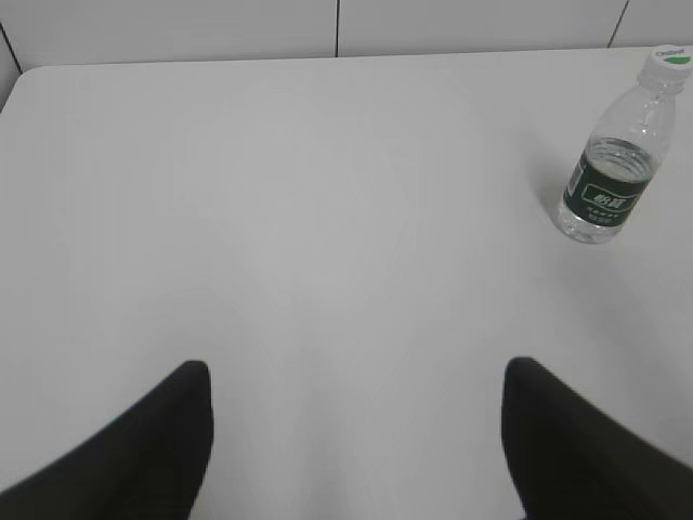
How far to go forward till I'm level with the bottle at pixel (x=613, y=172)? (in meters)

~0.336 meters

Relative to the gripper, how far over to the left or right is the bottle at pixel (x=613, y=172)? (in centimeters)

21.5 centimeters right

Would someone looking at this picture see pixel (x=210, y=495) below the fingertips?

Yes

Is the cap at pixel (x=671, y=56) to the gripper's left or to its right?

Right

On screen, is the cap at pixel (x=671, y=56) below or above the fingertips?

Above

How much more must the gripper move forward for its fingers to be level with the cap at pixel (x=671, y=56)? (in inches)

~12.9 inches

